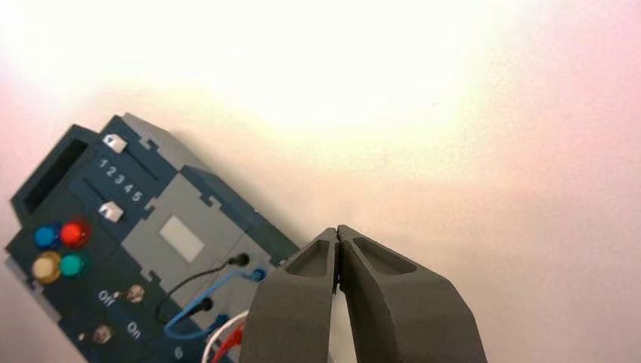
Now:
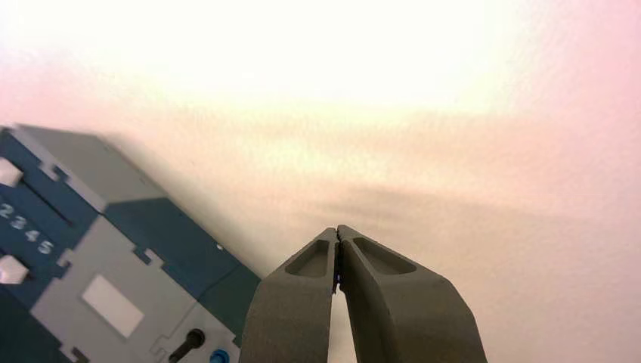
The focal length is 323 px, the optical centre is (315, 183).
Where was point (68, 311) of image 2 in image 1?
[148, 243]
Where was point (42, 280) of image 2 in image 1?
[132, 221]
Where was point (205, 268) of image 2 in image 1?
[248, 216]
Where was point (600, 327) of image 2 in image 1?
[551, 273]
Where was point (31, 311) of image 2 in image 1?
[122, 244]
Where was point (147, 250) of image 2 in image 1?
[211, 196]
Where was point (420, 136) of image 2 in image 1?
[407, 130]
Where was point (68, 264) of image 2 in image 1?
[152, 208]
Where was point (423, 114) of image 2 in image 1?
[409, 115]
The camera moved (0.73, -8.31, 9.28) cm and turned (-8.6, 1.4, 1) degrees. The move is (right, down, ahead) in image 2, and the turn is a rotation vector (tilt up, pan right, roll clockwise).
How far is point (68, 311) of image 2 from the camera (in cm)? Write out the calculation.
In image 1: (148, 243)
Lens distortion: small
Corrected for the turn = (148, 243) rotated by (8.6, -1.4, -1) degrees = (141, 197)
Disparity in y = 197 − 311 = -114 px
Pixels from centre = 197 − 183 = 14 px
Depth = (focal length × move down − pixels from centre × move ahead) ÷ disparity = (323 × (-8.31) − 14 × 9.28) ÷ (-114) = (-2684.13 − 129.92) ÷ (-114) = -2814.05 ÷ (-114) = 24.7 cm
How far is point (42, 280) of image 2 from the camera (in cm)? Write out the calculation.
In image 1: (132, 221)
Lens distortion: small
Corrected for the turn = (132, 221) rotated by (8.6, -1.4, -1) degrees = (123, 176)
Disparity in y = 176 − 280 = -104 px
Pixels from centre = 176 − 183 = -7 px
Depth = (focal length × move down − pixels from centre × move ahead) ÷ disparity = (323 × (-8.31) − (-7) × 9.28) ÷ (-104) = (-2684.13 − (-64.96)) ÷ (-104) = -2619.17 ÷ (-104) = 25.2 cm
